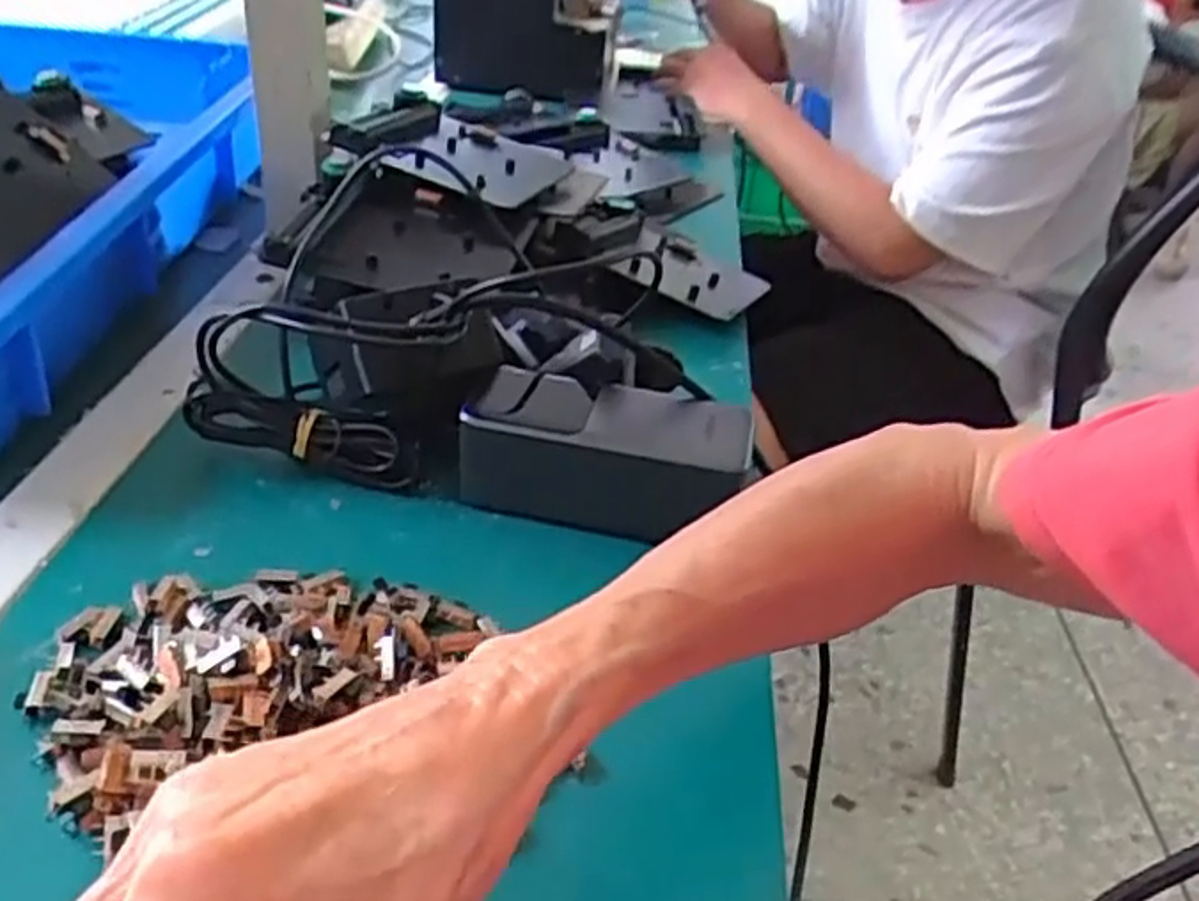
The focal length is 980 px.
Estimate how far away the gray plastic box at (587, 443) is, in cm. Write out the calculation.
Endpoints: (459, 425), (750, 471)
Physical size ~ 13.5 cm
Size in the image = sqrt((750 - 459)**2 + (471 - 425)**2) = 295 px
Depth = focal length * physical size / size in the image = 980 * 13.5 / 295 = 44.8 cm
